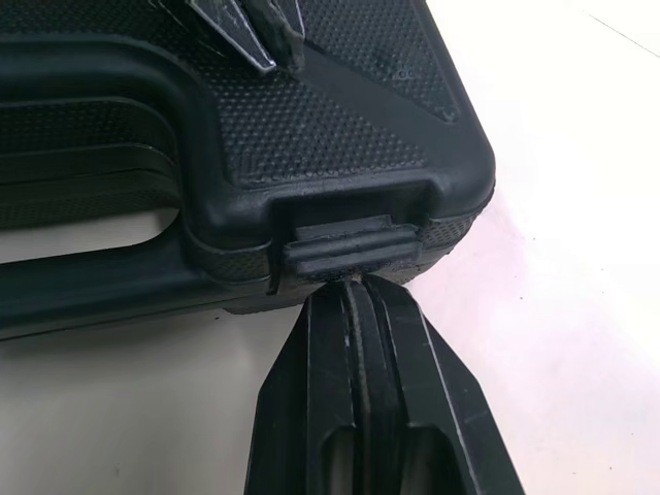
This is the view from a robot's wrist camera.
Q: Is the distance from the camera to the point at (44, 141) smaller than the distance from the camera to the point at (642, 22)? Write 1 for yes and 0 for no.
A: 1
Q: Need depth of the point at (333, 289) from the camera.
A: I'd say 8.0 centimeters.
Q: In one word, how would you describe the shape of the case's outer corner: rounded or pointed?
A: Rounded
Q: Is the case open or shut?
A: The case is shut.
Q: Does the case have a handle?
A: Yes, there is a handle built into its edge.
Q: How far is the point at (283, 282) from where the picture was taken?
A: About 9.3 centimeters from the camera.
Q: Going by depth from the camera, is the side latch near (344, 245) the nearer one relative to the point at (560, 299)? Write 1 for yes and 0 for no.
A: 1
